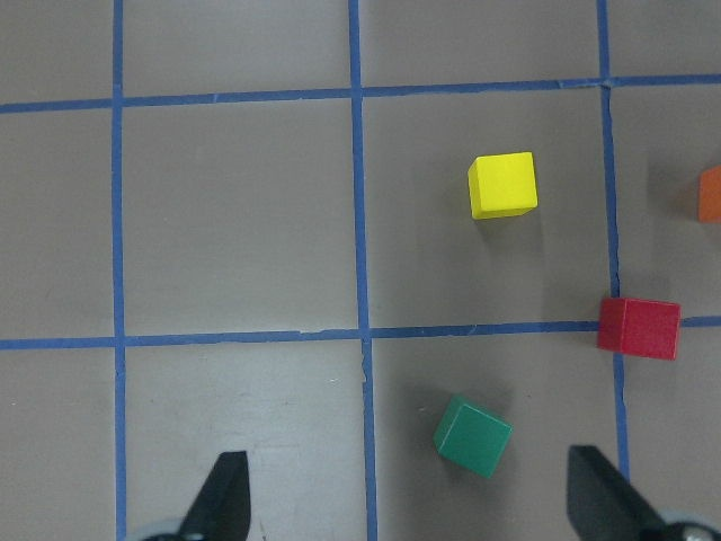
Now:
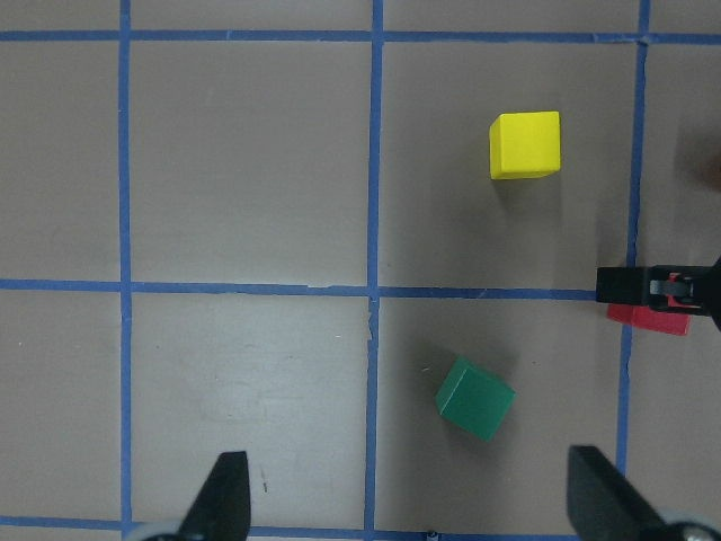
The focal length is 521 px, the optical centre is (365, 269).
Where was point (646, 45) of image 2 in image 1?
[608, 88]
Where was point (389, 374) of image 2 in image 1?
[385, 416]
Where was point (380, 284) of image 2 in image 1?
[371, 326]
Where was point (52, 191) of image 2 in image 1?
[47, 251]
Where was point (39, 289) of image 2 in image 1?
[34, 348]
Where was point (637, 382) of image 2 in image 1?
[632, 411]
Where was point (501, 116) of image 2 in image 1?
[478, 159]
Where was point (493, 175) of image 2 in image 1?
[475, 215]
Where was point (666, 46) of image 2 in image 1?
[628, 89]
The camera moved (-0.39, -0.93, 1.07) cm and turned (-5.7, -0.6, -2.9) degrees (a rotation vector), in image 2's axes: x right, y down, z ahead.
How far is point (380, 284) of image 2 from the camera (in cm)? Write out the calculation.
In image 1: (371, 326)
Lens distortion: small
With the camera's turn undone = (371, 326) rotated by (5.7, 0.6, 2.9) degrees = (375, 274)
Disparity in y = 274 - 284 = -10 px
Pixels from centre = 274 - 269 = 5 px
Depth = (focal length * move down - pixels from centre * move ahead) / disparity = (521 * (-0.93) - 5 * 1.07) / (-10) = (-484.53 - 5.35) / (-10) = -489.88 / (-10) = 49.0 cm
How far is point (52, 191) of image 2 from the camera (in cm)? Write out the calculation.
In image 1: (47, 251)
Lens distortion: small
With the camera's turn undone = (47, 251) rotated by (5.7, 0.6, 2.9) degrees = (54, 183)
Disparity in y = 183 - 191 = -8 px, too small to triangulate
Depth ≈ 50.3 cm
